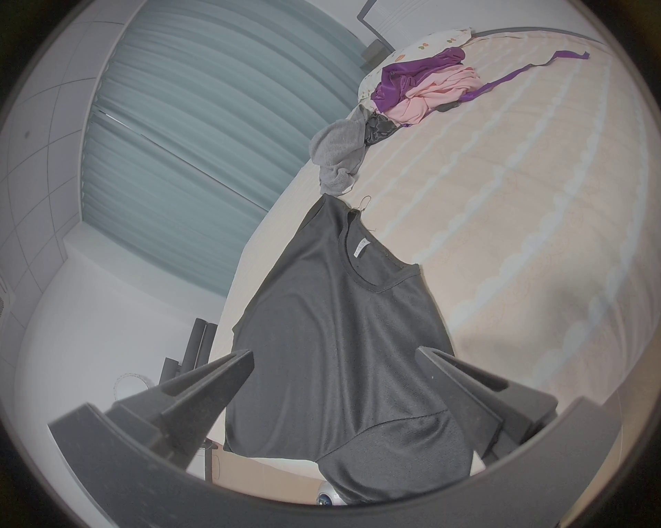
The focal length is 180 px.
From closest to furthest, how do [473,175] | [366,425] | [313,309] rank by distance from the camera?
[366,425] < [473,175] < [313,309]

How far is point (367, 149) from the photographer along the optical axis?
0.444 m

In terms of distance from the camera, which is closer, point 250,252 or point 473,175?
point 473,175

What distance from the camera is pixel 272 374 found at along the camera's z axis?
298 millimetres

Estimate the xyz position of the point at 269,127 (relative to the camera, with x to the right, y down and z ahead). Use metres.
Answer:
(-0.494, -1.117, 1.192)

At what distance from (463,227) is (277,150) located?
1.610 m

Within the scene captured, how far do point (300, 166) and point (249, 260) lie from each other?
986mm

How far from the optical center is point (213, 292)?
7.861 ft

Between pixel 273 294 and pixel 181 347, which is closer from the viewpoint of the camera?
pixel 273 294

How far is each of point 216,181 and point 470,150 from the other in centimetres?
186.3

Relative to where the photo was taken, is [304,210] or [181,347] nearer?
[304,210]

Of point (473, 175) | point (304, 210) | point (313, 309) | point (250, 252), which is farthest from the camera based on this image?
point (250, 252)

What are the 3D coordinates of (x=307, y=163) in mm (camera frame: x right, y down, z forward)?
(-151, -697, 1130)

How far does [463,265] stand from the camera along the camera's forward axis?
5.75 inches

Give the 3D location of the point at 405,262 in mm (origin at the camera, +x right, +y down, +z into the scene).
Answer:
(90, -2, 203)

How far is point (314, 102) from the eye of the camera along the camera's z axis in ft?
3.656

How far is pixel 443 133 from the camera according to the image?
23.3 cm

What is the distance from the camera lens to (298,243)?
423 millimetres

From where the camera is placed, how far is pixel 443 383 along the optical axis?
0.199ft

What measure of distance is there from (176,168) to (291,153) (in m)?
1.125

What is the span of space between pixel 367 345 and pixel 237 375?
0.478 ft

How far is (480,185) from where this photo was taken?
0.156 metres

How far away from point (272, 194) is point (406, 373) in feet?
5.735
